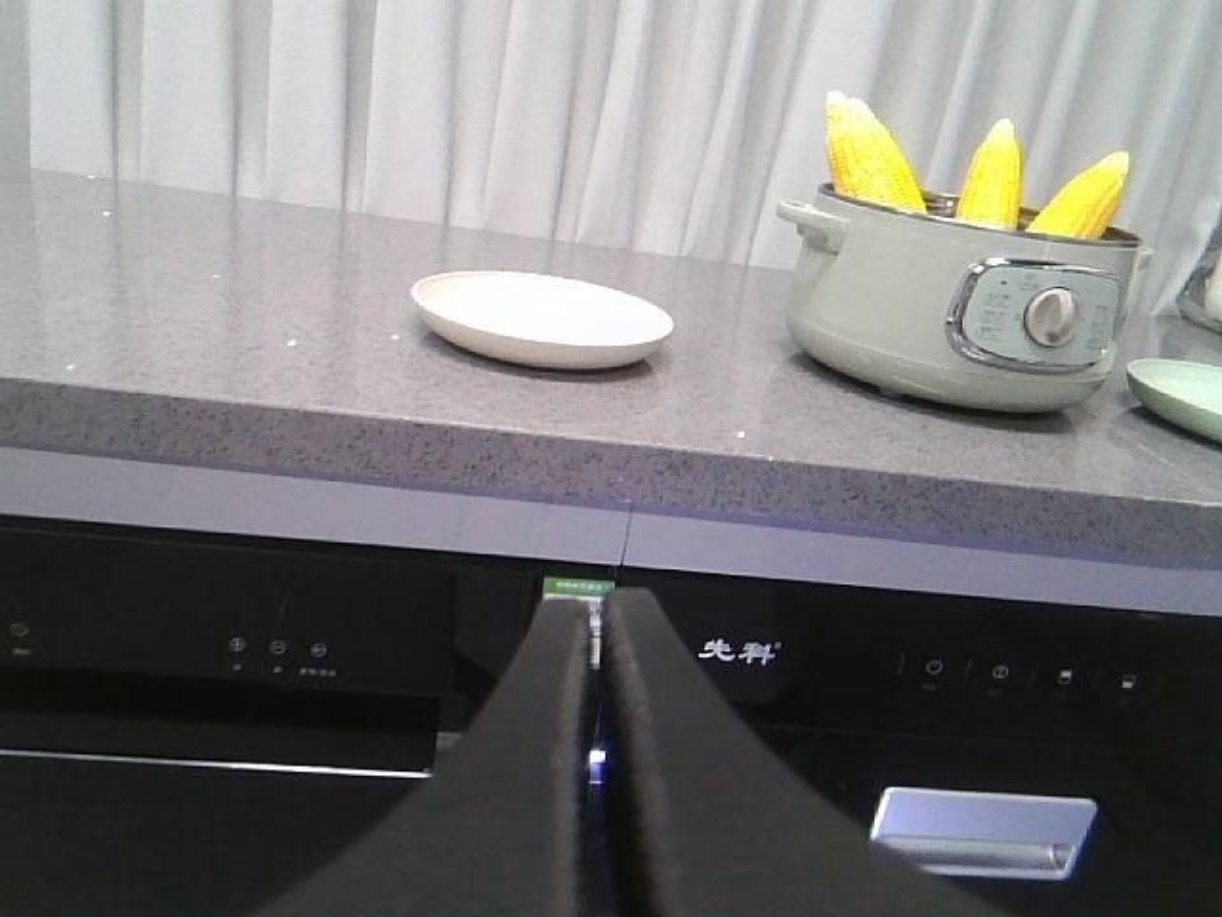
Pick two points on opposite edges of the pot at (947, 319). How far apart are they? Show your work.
Actual size ≈ 12.3 cm
Endpoints: (933, 399), (965, 222)
Size in pixels = √((965 - 933)² + (399 - 222)²) = 180 px
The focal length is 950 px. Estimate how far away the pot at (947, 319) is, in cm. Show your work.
Distance from the camera = focal length · actual size / size in pixels = 950 · 12.3 / 180 = 64.9 cm
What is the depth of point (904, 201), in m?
0.735
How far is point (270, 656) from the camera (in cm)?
59.8
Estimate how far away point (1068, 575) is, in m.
0.620
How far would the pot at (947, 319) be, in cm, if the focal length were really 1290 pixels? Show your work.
Distance from the camera = focal length · actual size / size in pixels = 1290 · 12.3 / 180 = 88.2 cm
